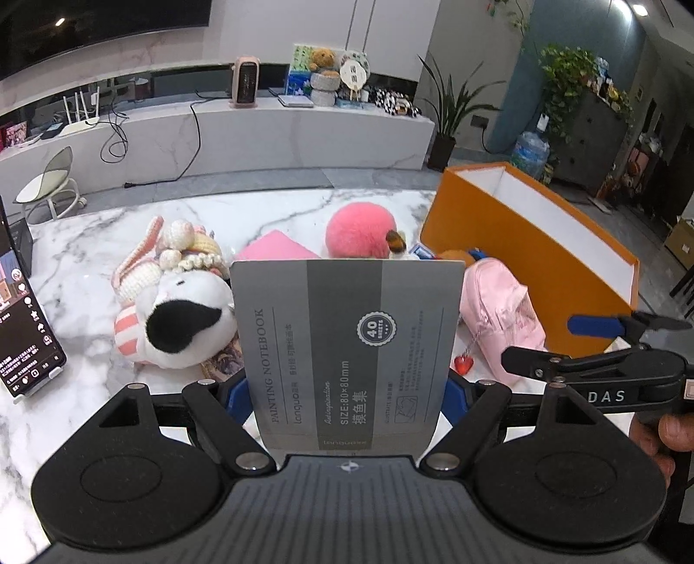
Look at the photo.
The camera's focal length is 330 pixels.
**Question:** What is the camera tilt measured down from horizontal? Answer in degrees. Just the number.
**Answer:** 42

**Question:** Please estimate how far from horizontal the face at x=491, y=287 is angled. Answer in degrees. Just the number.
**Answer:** 25

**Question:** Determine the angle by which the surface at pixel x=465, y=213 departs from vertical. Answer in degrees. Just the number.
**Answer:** 0

